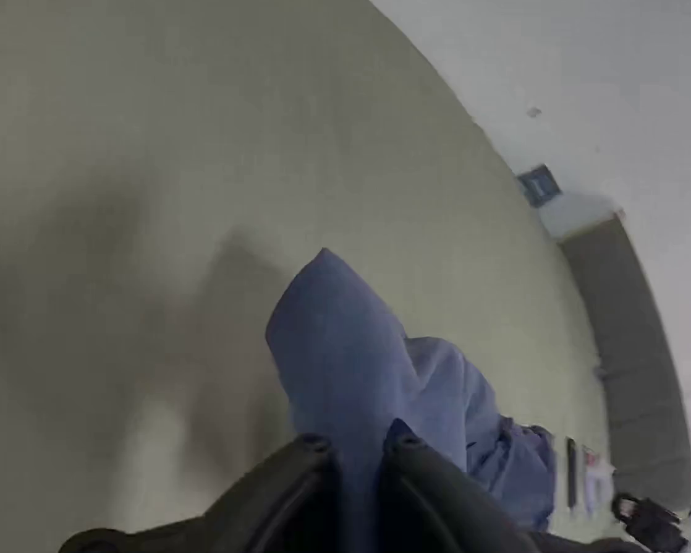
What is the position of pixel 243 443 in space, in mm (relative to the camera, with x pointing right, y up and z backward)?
(-55, -88, -167)

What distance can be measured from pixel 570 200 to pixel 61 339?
5.111 feet

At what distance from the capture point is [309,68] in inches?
13.63

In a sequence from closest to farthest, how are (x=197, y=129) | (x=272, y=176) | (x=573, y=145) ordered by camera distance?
1. (x=197, y=129)
2. (x=272, y=176)
3. (x=573, y=145)

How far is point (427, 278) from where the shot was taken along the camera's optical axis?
1.196 feet

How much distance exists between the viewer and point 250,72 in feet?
0.892

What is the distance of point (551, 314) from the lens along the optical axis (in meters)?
0.750

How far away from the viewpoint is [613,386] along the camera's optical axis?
0.871 meters

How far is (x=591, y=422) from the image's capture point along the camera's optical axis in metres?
0.747

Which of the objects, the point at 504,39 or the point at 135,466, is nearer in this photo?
the point at 135,466

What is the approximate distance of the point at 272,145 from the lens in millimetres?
262

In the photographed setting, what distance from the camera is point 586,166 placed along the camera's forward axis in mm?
1082

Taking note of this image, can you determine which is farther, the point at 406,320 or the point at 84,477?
the point at 406,320

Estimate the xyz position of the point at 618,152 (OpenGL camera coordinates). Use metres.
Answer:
(1.015, 0.467, -0.992)

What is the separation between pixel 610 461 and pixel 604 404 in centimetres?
18.5

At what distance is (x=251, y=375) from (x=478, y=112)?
111.8 cm

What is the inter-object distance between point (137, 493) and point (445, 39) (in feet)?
3.662

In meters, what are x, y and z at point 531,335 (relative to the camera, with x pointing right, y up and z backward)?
(0.336, -0.108, -0.574)

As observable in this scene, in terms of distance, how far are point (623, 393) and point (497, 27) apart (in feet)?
3.849

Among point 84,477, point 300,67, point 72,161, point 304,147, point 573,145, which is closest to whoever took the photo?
point 84,477

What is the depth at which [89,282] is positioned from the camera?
0.139 m

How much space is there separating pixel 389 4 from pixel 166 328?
100.0 centimetres

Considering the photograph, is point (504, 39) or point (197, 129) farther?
point (504, 39)
